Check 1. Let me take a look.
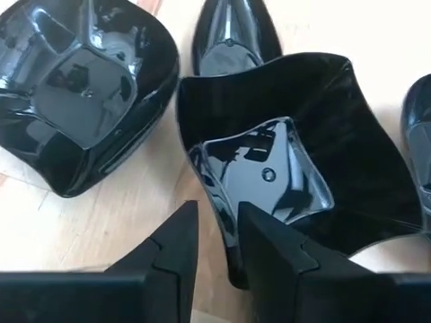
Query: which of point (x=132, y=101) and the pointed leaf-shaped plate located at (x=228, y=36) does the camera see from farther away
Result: the pointed leaf-shaped plate located at (x=228, y=36)
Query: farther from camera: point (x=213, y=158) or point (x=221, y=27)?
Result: point (x=221, y=27)
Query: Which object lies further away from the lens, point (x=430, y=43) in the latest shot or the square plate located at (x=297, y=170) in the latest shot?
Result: point (x=430, y=43) in the latest shot
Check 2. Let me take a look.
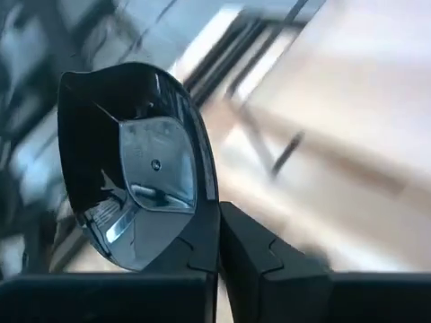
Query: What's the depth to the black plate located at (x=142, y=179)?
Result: 12.9 cm
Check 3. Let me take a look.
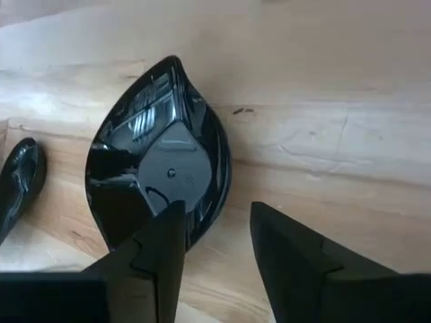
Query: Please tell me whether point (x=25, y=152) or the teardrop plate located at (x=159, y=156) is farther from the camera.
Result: point (x=25, y=152)
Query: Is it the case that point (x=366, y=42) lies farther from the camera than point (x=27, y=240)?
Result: nope
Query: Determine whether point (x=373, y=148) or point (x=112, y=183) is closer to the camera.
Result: point (x=373, y=148)
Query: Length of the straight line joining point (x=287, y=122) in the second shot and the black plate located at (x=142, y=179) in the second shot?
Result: 20.2 cm
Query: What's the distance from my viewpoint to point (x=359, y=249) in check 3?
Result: 11.6 cm
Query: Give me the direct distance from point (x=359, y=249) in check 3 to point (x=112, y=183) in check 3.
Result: 11.3 cm
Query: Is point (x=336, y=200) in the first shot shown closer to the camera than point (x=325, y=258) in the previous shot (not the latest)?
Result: yep
